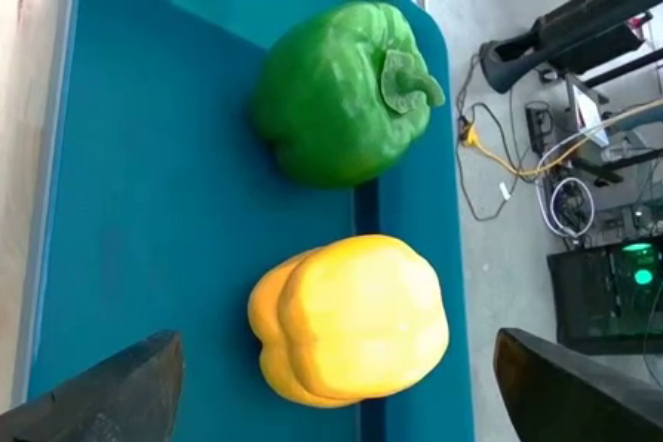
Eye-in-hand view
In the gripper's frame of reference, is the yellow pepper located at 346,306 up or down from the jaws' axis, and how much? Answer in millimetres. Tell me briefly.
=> It's 23 millimetres down in the gripper's frame.
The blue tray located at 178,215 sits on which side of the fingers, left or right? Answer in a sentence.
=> With respect to the fingers, the blue tray located at 178,215 is located on the left.
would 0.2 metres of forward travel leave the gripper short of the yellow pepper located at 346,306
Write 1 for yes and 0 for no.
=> 0
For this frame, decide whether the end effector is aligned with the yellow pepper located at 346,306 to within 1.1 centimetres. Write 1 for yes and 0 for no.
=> 0
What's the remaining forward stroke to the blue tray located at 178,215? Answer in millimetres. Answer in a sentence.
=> Measured along the approach axis, the fingertips are short of the blue tray located at 178,215 by 119 millimetres.
